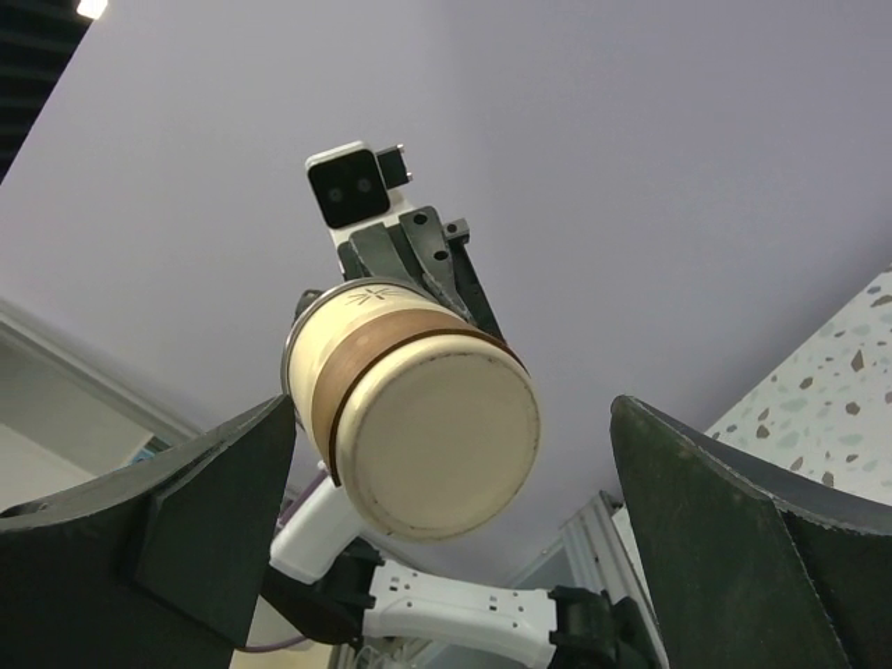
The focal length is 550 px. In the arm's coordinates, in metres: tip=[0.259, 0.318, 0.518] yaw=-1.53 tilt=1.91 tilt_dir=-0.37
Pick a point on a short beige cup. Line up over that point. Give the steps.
Short beige cup: pixel (416, 404)
Going straight down, the gripper lands at: (451, 408)
Gap right in the picture ≈ -0.005 m
Gap up in the picture ≈ 0.000 m
Picture right, in the arm's axes = (cos(yaw), sin(yaw)) = (cos(-1.53), sin(-1.53)) = (0.041, -0.999)
Picture up, in the arm's axes = (-sin(yaw), cos(yaw)) = (0.999, 0.041)
Move = gap right × picture right + gap up × picture up = -0.005 × (0.041, -0.999) + 0.000 × (0.999, 0.041) = (0.000, 0.005) m
Goal = tip + move = (0.259, 0.318) + (0.000, 0.005) = (0.259, 0.323) m
Length of the move = √(0.000² + 0.005²) = 0.005 m
Already lined up (within 0.02 m)? 0.005 < 0.02, so yes
